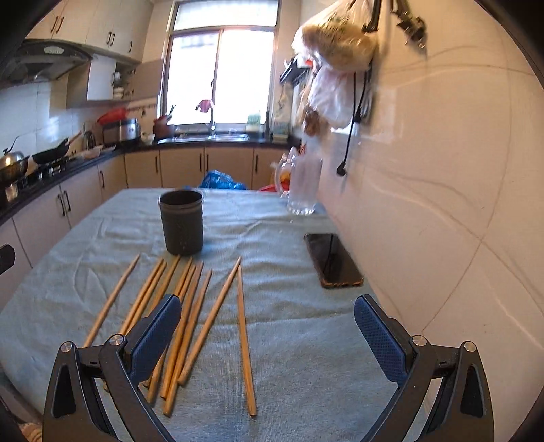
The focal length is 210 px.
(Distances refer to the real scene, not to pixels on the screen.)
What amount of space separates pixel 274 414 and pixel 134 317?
0.702 ft

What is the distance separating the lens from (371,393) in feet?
0.549

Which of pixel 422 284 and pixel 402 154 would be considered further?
pixel 402 154

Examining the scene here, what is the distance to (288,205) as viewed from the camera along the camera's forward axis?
1.957 ft

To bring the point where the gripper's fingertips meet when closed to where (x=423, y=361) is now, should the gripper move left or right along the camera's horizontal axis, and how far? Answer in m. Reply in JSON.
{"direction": "right", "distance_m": 0.056}

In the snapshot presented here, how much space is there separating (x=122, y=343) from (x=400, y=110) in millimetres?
619

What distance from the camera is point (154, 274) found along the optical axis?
12.20 inches

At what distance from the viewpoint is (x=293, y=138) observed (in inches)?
63.36

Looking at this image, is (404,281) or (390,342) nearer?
(390,342)

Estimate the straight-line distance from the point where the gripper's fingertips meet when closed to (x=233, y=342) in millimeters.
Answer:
145

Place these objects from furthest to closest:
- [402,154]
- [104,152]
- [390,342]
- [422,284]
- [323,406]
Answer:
[104,152], [402,154], [422,284], [323,406], [390,342]

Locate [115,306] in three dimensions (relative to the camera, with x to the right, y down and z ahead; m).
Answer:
(-0.228, 0.107, 0.237)

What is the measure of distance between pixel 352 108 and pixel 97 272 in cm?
85.3

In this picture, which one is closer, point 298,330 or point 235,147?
point 298,330

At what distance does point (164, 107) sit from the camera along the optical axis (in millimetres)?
1700

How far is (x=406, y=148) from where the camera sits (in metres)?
0.386

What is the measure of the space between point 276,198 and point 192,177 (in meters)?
1.117

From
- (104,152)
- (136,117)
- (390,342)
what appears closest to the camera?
(390,342)

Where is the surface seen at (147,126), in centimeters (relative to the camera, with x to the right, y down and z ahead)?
(-125.8, -113.0, 169.0)

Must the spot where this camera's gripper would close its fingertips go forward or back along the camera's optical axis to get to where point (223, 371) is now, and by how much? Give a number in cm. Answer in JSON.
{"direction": "forward", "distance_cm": 6.3}

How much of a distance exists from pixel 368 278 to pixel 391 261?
0.125 metres

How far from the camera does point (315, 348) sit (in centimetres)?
22.9

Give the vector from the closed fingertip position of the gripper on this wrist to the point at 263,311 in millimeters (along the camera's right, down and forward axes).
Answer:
(-8, 70, 150)

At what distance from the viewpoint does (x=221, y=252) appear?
0.389 m

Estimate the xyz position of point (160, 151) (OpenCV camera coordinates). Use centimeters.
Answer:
(-84.8, -65.2, 138.9)

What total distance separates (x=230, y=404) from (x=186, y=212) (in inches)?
11.16

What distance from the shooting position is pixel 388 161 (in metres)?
0.469
